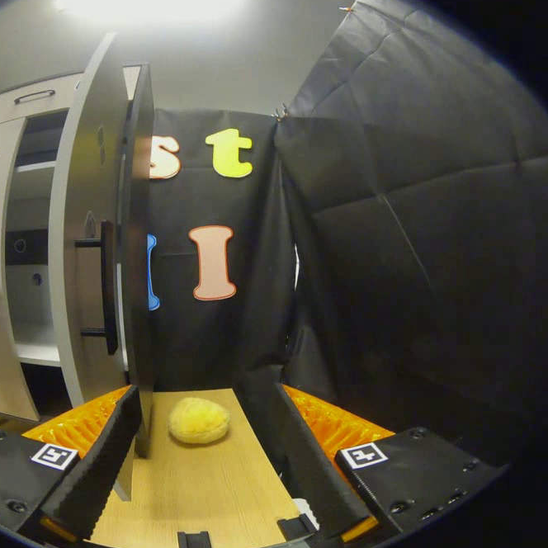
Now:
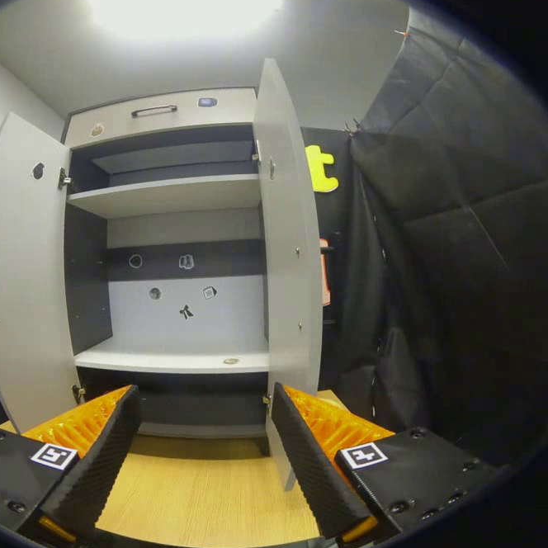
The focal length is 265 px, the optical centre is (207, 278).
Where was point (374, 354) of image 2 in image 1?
[281, 352]
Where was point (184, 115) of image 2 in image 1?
[58, 99]
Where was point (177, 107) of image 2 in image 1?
[55, 91]
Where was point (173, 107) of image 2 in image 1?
[51, 92]
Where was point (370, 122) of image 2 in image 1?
[296, 106]
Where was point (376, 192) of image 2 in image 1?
[291, 179]
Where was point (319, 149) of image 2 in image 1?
[238, 133]
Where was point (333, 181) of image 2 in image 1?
[246, 167]
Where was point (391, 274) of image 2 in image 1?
[301, 268]
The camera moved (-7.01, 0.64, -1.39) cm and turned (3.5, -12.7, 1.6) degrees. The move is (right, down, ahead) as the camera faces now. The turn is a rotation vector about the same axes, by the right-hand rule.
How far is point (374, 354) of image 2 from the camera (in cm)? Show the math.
Same point in image 1: (281, 352)
Lens distortion: too large to triangulate
Estimated depth ≈ 34.0 cm
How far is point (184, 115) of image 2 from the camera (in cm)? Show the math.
Same point in image 1: (58, 99)
Lens distortion: too large to triangulate
Estimated depth ≈ 18.9 cm
